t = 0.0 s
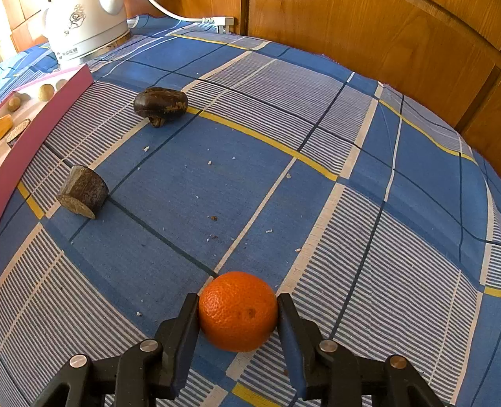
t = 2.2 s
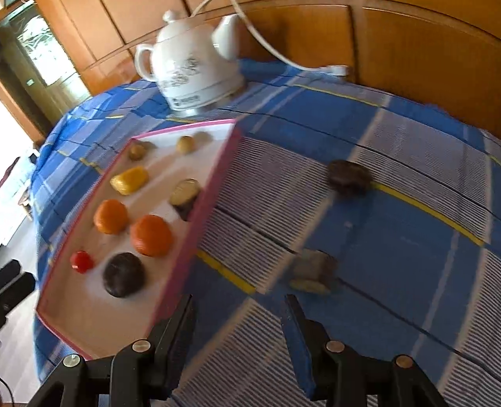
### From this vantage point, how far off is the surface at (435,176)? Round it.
21 cm

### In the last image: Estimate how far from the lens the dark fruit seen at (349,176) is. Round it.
21 cm

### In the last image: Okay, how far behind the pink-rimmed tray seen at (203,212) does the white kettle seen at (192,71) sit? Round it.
12 cm

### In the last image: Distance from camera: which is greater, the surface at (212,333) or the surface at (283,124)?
The surface at (283,124)

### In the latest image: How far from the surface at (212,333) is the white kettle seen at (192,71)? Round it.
37 cm

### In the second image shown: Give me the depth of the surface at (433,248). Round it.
17 cm

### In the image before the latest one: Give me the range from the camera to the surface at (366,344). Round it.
12 cm

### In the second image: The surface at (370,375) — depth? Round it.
6 cm

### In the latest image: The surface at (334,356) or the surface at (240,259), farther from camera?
The surface at (240,259)

